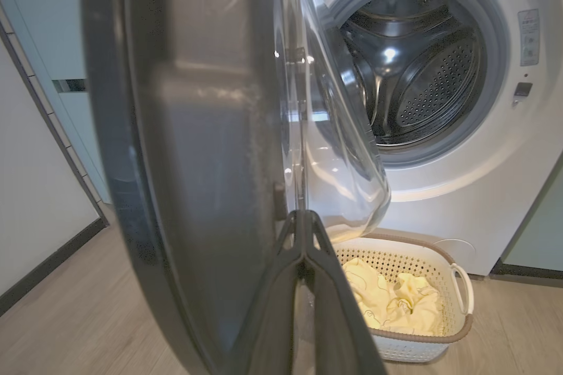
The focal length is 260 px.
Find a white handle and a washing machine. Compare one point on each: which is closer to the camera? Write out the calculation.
White handle: at (457, 269), depth ≈ 49.8 cm
Washing machine: at (473, 128), depth ≈ 45.3 cm
Comparison: 45.3 < 49.8
Answer: washing machine
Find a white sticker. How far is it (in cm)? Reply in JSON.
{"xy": [528, 16], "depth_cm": 34.2}
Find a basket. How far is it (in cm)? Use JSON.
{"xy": [396, 254], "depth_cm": 60.5}
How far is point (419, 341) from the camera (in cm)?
39.6
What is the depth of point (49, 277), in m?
0.74
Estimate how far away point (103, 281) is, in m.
0.72
